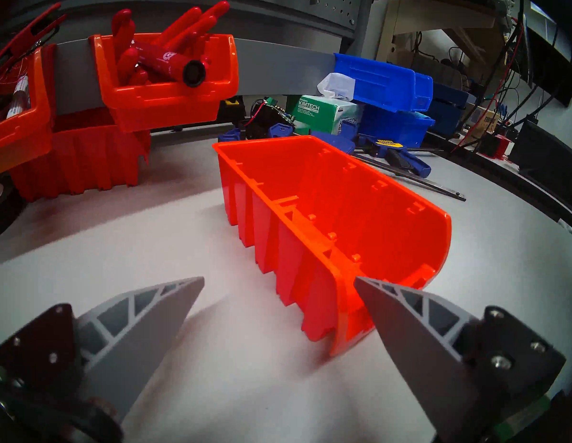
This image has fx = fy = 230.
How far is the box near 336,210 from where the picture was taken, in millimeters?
209 millimeters
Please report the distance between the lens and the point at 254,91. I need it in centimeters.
36.3 centimeters
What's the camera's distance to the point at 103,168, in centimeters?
21.6 centimeters
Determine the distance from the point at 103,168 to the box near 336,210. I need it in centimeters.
24.2 centimeters
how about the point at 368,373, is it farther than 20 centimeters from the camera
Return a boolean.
false
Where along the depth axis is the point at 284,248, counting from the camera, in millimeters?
128 millimeters
